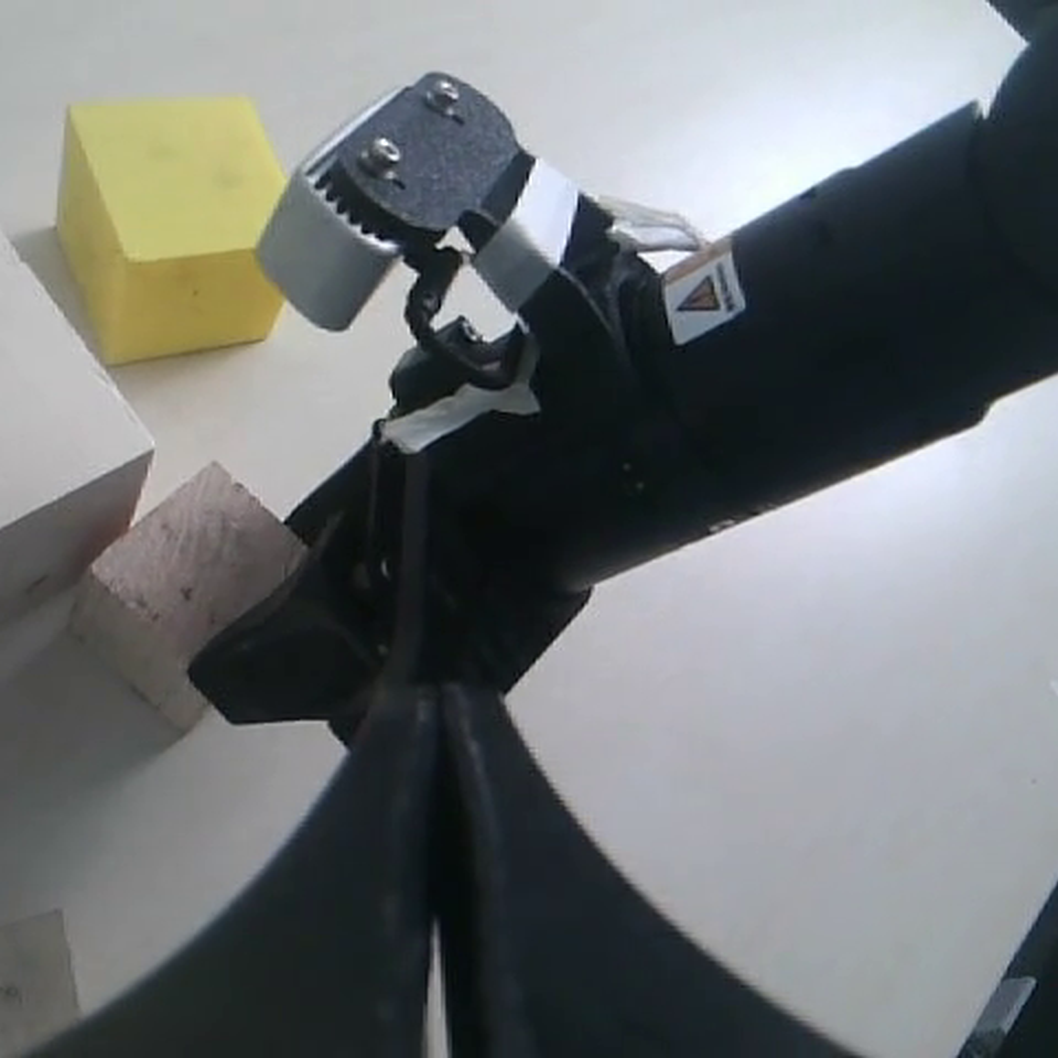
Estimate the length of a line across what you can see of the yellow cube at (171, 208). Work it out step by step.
Real size ≈ 8.3 cm
Edge pixels: (171, 100), (171, 355)
Size in pixels = 355 − 100 = 255 px
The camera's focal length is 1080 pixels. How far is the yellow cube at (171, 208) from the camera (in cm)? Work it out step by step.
Distance from the camera = focal length × real size ÷ size in pixels = 1080 × 8.3 ÷ 255 = 35.2 cm
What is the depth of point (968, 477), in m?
0.505
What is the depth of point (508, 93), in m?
0.505
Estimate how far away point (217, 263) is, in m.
0.338
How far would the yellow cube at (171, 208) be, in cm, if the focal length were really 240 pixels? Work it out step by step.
Distance from the camera = focal length × real size ÷ size in pixels = 240 × 8.3 ÷ 255 = 7.8 cm
